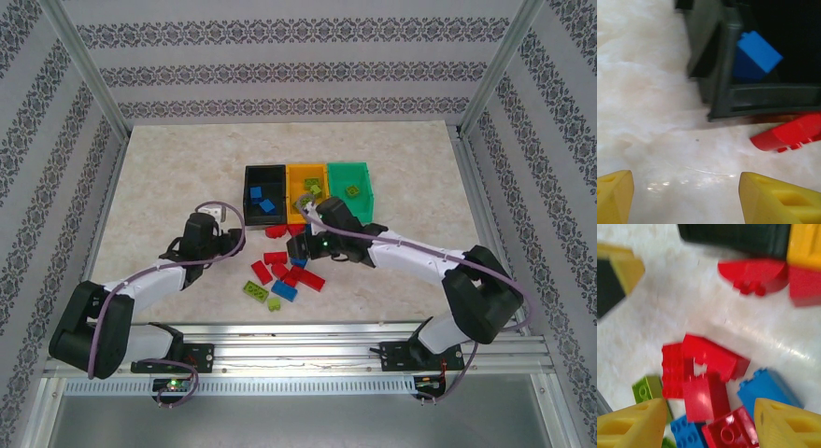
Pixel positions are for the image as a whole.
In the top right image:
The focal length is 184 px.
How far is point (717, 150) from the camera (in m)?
0.166
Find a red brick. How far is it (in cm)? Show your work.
Location: (792, 135)
Edges: (792, 120), (800, 147)
Size in pixels = √((800 − 792)² + (147 − 120)²) = 28 px
True size ≈ 2.4 cm
Depth = focal length × true size / size in pixels = 184 × 2.4 / 28 = 15.8 cm
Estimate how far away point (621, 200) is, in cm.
7.8
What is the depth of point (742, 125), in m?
0.182
